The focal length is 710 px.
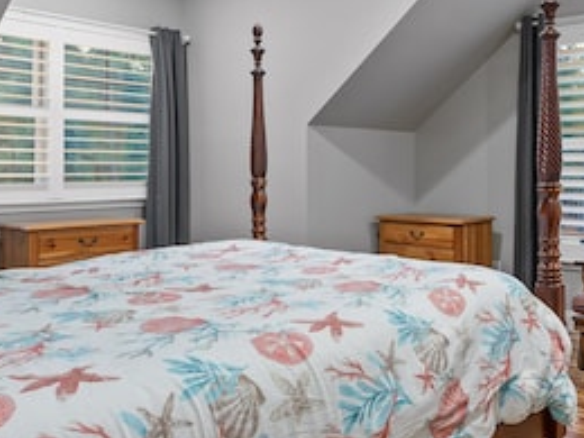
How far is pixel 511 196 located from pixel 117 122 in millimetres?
2835

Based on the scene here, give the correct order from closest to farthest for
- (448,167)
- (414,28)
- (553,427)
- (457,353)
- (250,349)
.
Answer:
(250,349) < (457,353) < (553,427) < (414,28) < (448,167)

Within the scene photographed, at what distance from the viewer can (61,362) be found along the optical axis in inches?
57.5

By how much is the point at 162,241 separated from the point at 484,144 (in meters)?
2.38

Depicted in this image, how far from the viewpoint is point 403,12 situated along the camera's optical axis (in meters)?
3.95

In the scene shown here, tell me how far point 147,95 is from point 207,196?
86cm

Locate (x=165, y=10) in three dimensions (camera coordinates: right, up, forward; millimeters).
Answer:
(-921, 1564, 5385)

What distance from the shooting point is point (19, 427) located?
1.20m

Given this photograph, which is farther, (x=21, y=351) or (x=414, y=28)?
(x=414, y=28)

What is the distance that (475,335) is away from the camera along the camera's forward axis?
2025 millimetres

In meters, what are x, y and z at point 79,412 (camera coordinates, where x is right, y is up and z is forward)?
(-0.34, -0.31, 1.26)

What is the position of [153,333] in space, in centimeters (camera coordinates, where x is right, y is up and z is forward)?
(-30, -25, 168)

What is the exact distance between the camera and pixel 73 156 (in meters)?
5.07

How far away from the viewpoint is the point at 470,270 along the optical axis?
230cm

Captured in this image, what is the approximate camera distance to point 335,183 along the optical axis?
4773 millimetres

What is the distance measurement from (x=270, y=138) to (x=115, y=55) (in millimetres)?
1290

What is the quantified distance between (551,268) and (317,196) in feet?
7.27

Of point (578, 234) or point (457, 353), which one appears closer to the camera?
point (457, 353)

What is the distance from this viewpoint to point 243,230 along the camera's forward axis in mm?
5174

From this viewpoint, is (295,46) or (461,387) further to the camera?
(295,46)

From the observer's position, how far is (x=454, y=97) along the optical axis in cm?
505

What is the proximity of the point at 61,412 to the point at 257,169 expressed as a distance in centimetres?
263

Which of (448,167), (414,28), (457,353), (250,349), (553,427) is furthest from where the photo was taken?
(448,167)
